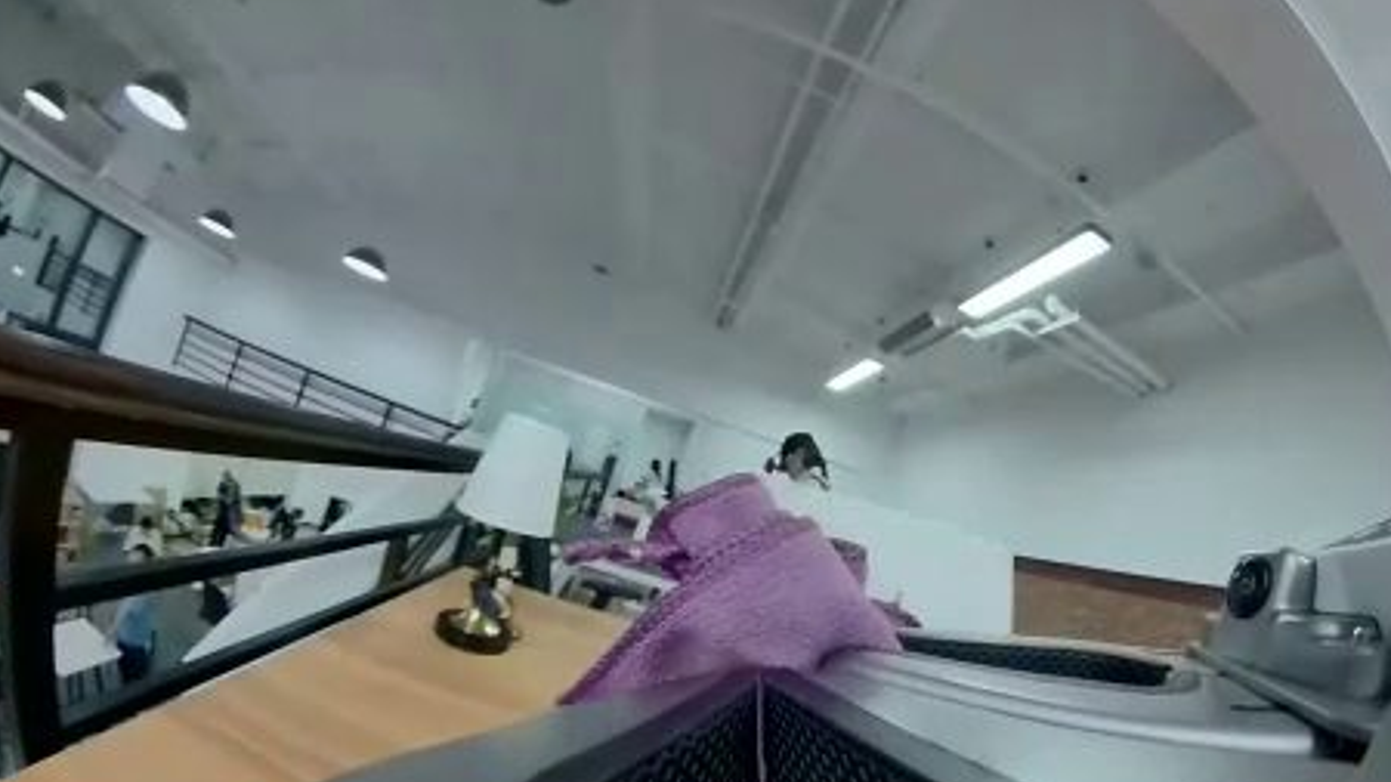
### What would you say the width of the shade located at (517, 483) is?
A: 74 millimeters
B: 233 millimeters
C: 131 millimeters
C

